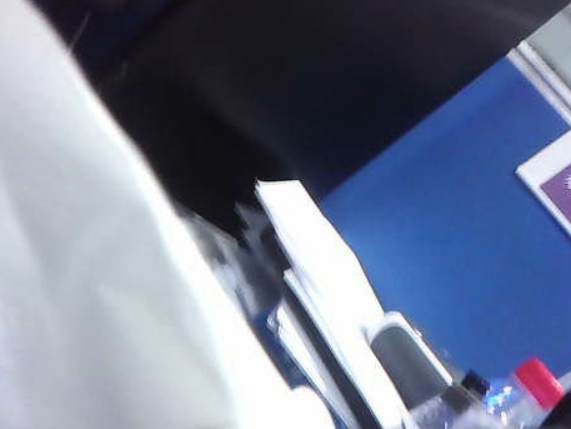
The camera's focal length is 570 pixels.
- What's the 3D distance pixel x=143, y=128 to pixel x=447, y=130 (inches)?
- My estimate is 14.5 inches.
- Along the viewing direction, how far away is pixel x=564, y=255 (inches)?
- Roughly 24.3 inches.
- Tell me if pixel x=143, y=128 is nearer to the camera than 12 inches. (yes/no)
- No.
- Give me the depth of pixel x=218, y=19. Give it in inches.
- Roughly 16.1 inches from the viewpoint.
- How much larger is the depth of pixel x=447, y=130 than that of pixel x=395, y=377 (inches)?
- It's 8.0 inches deeper.
